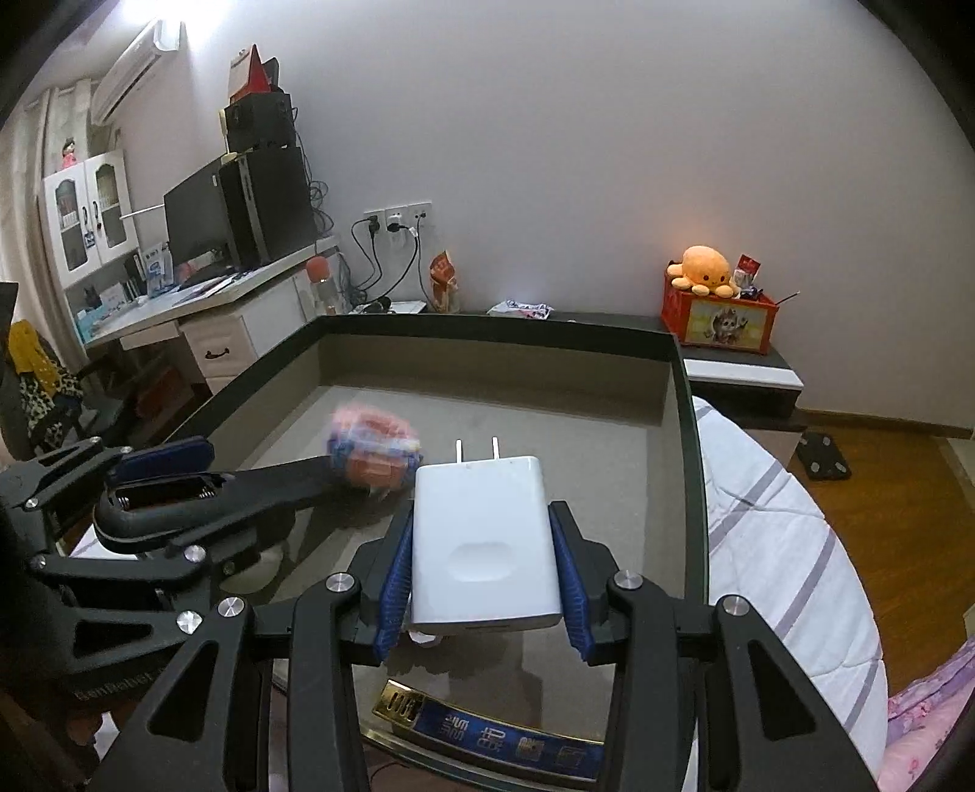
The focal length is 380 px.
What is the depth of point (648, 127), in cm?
73.9
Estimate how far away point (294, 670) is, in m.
0.049
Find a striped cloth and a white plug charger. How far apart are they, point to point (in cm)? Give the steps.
Striped cloth: at (787, 537), depth: about 13.8 cm
White plug charger: at (485, 543), depth: about 9.4 cm
Offset across the image: about 15.9 cm
Depth offset = 13.8 - 9.4 = 4.4 cm
Straight-line distance = sqrt(offset across the image^2 + depth offset^2) = sqrt(15.9^2 + 4.4^2) = 16.5 cm
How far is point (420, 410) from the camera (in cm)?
25.5
